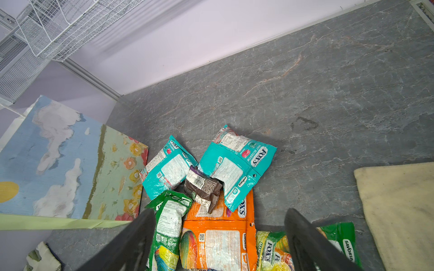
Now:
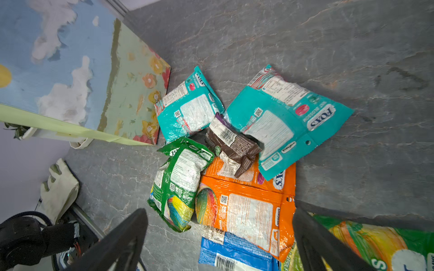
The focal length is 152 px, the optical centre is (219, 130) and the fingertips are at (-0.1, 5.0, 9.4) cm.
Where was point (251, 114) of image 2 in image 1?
[215, 162]
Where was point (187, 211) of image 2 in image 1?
[172, 257]
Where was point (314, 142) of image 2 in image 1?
[258, 174]
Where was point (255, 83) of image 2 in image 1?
[216, 139]
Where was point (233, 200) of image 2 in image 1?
[209, 235]
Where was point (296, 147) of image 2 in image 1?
[247, 180]
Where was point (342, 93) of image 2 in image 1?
[274, 137]
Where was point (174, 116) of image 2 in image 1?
[157, 177]
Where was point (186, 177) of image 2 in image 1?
[170, 224]
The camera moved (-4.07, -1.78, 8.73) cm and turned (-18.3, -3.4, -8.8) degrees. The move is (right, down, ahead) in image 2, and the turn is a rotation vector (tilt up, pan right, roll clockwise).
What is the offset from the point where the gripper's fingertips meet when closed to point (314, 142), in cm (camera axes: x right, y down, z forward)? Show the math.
Match in image 1: (258, 174)
Lens distortion: small
Corrected for the turn = (258, 174) rotated by (18.3, 3.4, 8.8) degrees = (262, 131)
Shift in x = 262 − 314 = -52 px
Pixels from centre = 262 − 219 = 43 px
Depth = (focal length × move right − pixels from centre × move ahead) / shift = (152 × (-4.07) − 43 × 8.73) / (-52) = (-618.64 − 375.39) / (-52) = -994.03 / (-52) = 19.1 cm
Right of the camera = (x − centre x) × depth / focal length = (314 − 219) × 19.1 / 152 = 11.9 cm
Down from the camera = (y − centre y) × depth / focal length = (142 − 130) × 19.1 / 152 = 1.5 cm
Offset = (right, down, depth) − fingertips = (11.9, 1.5, 19.1) − (-0.1, 5.0, 9.4) = (12.0, -3.5, 9.7) cm
Between the fingers? no
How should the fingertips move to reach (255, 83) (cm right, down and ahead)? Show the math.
Match in image 1: (216, 139)
Lens distortion: small
Corrected for the turn = (216, 139) rotated by (18.3, 3.4, 8.8) degrees = (228, 90)
Shift in x = 228 − 255 = -27 px
Pixels from centre = 228 − 219 = 9 px
Depth = (focal length × move right − pixels from centre × move ahead) / shift = (152 × (-4.07) − 9 × 8.73) / (-27) = (-618.64 − 78.57) / (-27) = -697.21 / (-27) = 25.8 cm
Right of the camera ≈ 6.2 cm
Down from the camera ≈ -7.5 cm
Offset = (right, down, depth) − fingertips = (6.2, -7.5, 25.8) − (-0.1, 5.0, 9.4) = (6.3, -12.5, 16.4) cm
Between the fingers? no
